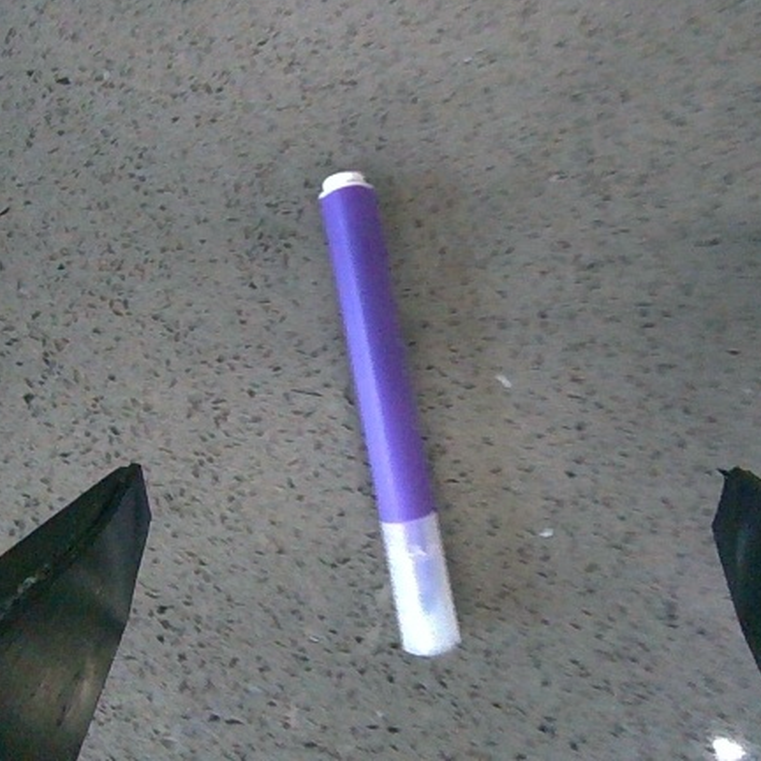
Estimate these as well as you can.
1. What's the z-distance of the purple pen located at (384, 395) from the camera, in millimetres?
186 millimetres or so.
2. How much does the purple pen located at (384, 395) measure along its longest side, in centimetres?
About 13.1 centimetres, I think.
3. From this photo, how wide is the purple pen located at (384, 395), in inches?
I'd estimate 0.6 inches.
